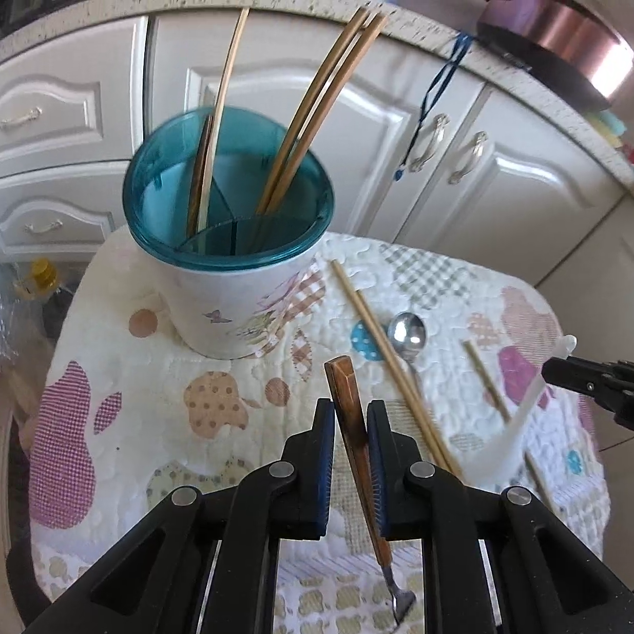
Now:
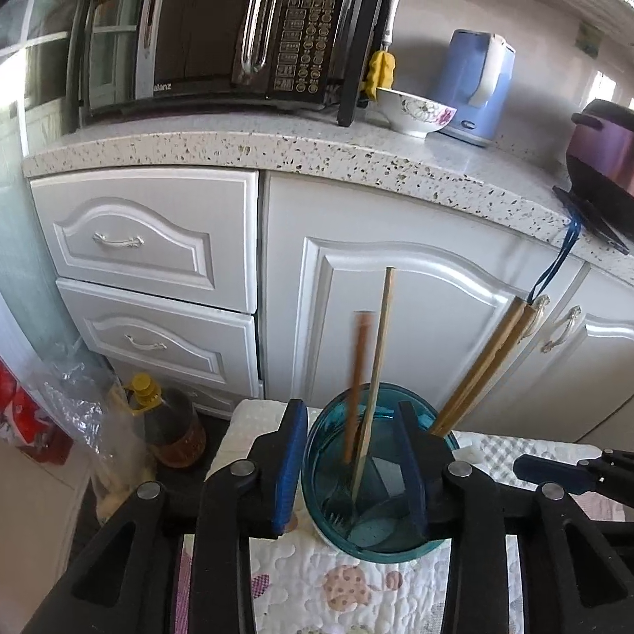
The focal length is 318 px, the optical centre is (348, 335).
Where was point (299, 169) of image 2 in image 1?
[183, 4]
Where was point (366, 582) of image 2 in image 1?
[240, 394]
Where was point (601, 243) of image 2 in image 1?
[500, 61]
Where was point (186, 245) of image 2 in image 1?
[79, 100]
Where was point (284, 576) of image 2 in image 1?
[137, 392]
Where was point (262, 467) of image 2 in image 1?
on the gripper
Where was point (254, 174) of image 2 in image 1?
[143, 18]
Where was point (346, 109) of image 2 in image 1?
out of view
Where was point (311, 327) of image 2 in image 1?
hidden
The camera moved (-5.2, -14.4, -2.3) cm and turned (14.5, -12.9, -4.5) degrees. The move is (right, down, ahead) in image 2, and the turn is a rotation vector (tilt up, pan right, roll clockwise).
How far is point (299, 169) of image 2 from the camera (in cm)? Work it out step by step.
Match in image 1: (183, 4)
Lens distortion: too large to triangulate
Depth by eye ≈ 30.1 cm
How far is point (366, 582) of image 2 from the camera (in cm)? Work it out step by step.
Match in image 1: (240, 394)
Lens distortion: too large to triangulate
Depth by eye ≈ 23.7 cm
